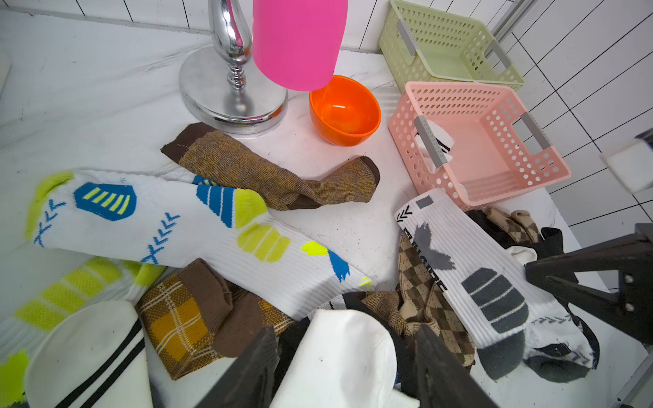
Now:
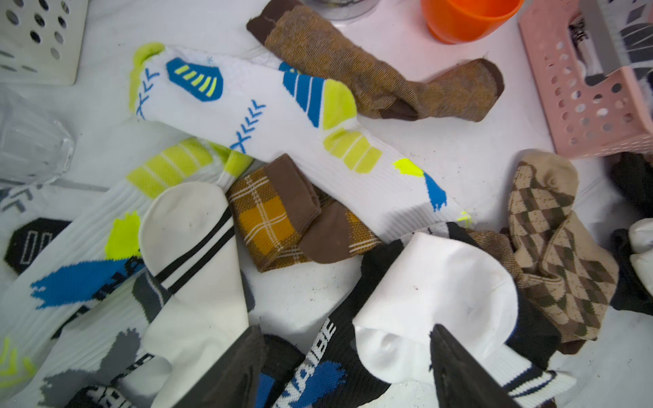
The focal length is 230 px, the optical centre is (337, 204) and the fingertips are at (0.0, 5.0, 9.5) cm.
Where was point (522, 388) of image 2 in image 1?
out of view
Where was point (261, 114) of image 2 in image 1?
[174, 224]
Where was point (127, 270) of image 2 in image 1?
out of view
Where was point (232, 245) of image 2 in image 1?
[141, 359]
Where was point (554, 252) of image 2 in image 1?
[435, 297]
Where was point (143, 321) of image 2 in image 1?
out of view
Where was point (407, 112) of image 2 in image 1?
[309, 203]
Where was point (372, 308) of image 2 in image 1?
[285, 389]
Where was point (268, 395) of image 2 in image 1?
out of view
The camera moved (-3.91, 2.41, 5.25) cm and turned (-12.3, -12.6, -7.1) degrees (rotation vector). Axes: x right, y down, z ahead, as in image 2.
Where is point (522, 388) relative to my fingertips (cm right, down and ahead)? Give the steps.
Same point in image 1: out of view, so can't triangulate
Depth by eye ≈ 17.1 cm
Right of the camera ≈ 13.7 cm
Down from the camera ≈ 12.9 cm
Offset = (right, down, depth) − fingertips = (13.7, 12.9, 17.1) − (0.0, 5.0, 9.5) = (13.7, 7.9, 7.6) cm
Would the fingertips close on that exact spot? no
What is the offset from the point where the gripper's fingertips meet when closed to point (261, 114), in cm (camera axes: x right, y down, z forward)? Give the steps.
Same point in image 1: (174, 224)
Lens distortion: small, but non-square pixels can throw off triangulation
Depth by eye ≈ 20.4 cm
Right of the camera ≈ -6.8 cm
Down from the camera ≈ -7.5 cm
Offset = (right, down, depth) − fingertips = (-6.8, -7.5, 20.4) − (0.0, 5.0, 9.5) = (-6.8, -12.5, 10.9) cm
Would the fingertips close on that exact spot? no
